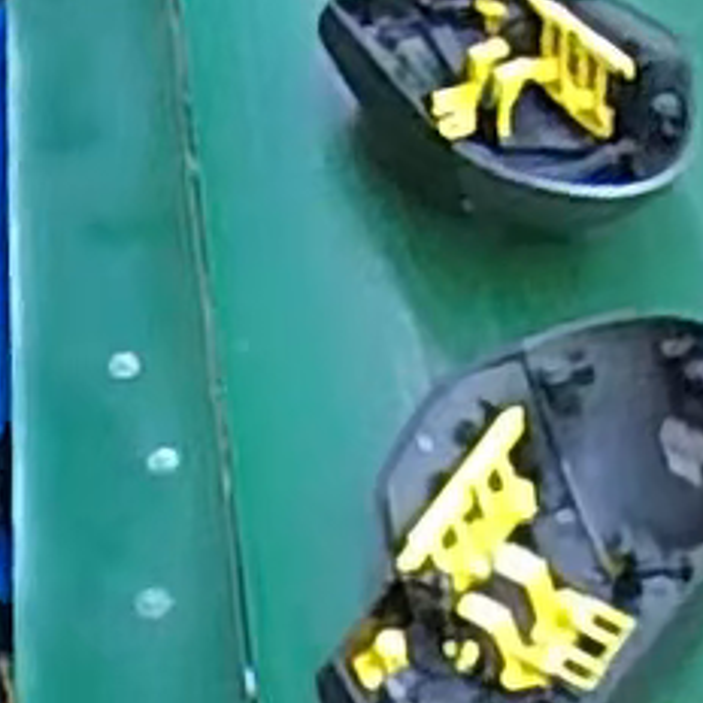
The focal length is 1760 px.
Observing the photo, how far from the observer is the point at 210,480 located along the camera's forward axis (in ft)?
1.383

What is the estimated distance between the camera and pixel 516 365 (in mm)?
396

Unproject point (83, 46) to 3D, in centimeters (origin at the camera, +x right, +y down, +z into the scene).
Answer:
(-8.0, -9.0, 51.8)

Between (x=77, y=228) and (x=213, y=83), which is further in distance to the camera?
(x=213, y=83)

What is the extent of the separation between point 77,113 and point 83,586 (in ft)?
0.509

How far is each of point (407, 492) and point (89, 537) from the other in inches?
3.05

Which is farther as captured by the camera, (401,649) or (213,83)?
(213,83)

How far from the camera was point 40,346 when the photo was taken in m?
0.445

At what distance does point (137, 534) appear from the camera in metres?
0.410

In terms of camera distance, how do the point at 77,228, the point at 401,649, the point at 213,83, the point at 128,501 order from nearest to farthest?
the point at 401,649
the point at 128,501
the point at 77,228
the point at 213,83

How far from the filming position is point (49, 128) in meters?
0.491

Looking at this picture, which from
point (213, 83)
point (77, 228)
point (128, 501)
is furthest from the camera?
point (213, 83)

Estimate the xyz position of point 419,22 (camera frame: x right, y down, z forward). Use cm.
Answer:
(1.9, -9.3, 49.1)

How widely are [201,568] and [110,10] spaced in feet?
0.644

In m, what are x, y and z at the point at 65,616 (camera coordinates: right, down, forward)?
(-0.063, 0.058, 0.396)

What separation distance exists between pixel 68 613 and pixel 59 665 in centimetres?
1.2

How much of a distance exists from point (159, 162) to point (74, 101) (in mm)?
35

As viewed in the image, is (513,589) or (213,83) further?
(213,83)

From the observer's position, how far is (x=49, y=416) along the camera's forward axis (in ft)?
1.424

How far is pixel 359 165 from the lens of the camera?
487mm

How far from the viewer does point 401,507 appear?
0.381m

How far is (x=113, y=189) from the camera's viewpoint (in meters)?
0.479

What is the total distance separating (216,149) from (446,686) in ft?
0.627
